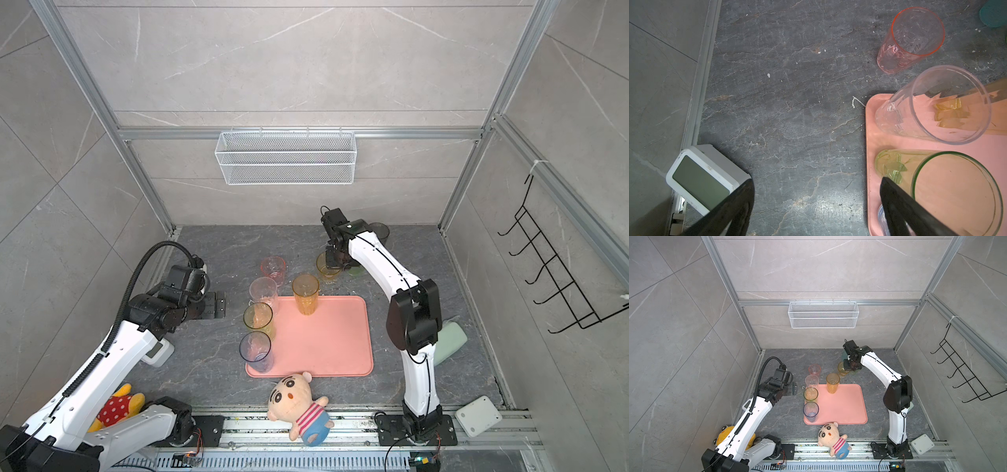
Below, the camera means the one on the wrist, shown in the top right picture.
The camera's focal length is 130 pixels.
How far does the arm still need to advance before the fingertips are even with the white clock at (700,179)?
About 10.3 cm.
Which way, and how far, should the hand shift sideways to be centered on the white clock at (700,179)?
Just about 20.9 cm to the left.
